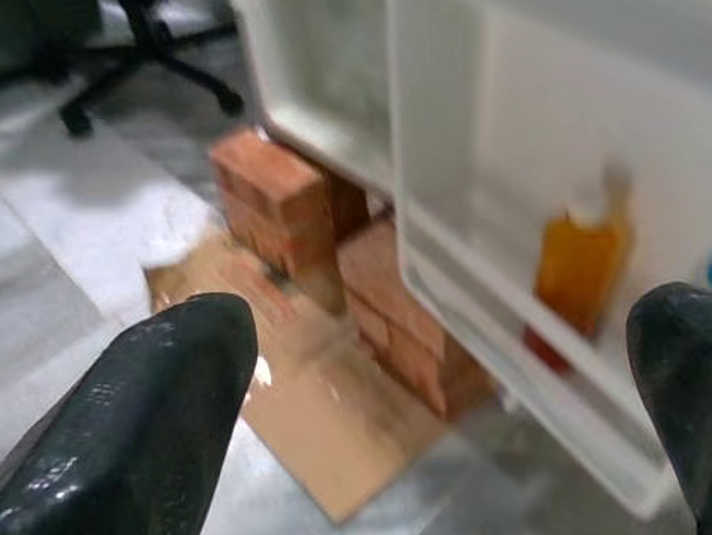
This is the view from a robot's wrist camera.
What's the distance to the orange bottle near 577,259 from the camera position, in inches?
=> The orange bottle near 577,259 lies at roughly 17.9 in from the camera.
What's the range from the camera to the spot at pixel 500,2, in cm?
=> From where the picture was taken, the spot at pixel 500,2 is about 38.7 cm away.
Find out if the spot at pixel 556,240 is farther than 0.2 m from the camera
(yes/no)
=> yes
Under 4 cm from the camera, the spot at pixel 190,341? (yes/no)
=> no
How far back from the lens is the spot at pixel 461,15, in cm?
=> Along the camera's viewing axis, the spot at pixel 461,15 is 47.7 cm out.
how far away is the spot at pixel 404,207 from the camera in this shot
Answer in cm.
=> The depth of the spot at pixel 404,207 is 58.8 cm.
